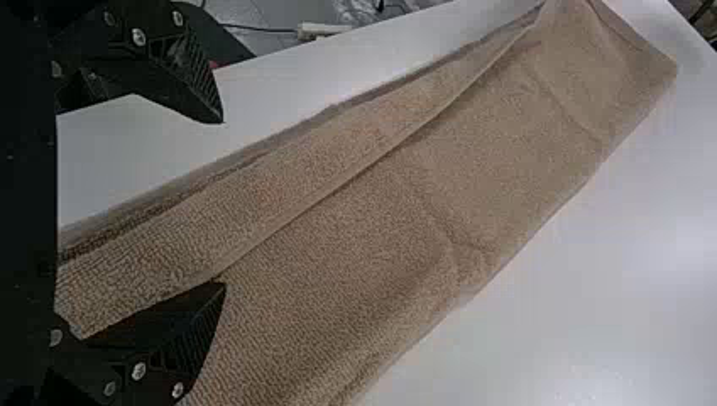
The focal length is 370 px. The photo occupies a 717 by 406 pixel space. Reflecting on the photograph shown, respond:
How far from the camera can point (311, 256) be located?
20.5cm

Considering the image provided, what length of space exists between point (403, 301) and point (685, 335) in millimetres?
248

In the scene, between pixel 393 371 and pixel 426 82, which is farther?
pixel 426 82

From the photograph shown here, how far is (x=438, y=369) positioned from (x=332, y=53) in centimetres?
22.8

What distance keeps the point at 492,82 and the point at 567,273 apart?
16.9 cm

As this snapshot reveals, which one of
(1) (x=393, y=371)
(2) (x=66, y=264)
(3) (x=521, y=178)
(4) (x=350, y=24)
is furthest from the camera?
(4) (x=350, y=24)

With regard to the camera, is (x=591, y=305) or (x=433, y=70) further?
(x=433, y=70)

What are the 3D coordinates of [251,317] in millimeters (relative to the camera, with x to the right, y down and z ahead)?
(-56, 57, 180)

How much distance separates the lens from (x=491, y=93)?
0.31 metres

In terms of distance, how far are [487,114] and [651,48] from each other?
265 mm

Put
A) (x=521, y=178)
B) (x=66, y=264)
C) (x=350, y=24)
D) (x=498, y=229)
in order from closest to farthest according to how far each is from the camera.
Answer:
(x=66, y=264)
(x=498, y=229)
(x=521, y=178)
(x=350, y=24)

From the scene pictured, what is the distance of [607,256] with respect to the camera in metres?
0.29

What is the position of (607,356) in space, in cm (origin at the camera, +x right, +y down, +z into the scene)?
(16.9, 10.7, 25.2)

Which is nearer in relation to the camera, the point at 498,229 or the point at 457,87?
the point at 498,229

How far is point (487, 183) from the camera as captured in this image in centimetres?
26.7

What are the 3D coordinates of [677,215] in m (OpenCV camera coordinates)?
(0.293, 0.013, 0.340)

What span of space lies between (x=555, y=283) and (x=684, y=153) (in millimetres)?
264

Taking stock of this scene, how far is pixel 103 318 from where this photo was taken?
162mm

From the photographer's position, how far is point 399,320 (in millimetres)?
199

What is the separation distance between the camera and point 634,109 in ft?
1.18

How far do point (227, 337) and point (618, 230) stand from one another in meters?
0.31

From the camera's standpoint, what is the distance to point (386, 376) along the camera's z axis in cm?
19.7

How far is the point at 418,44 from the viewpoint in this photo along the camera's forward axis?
31.2 cm
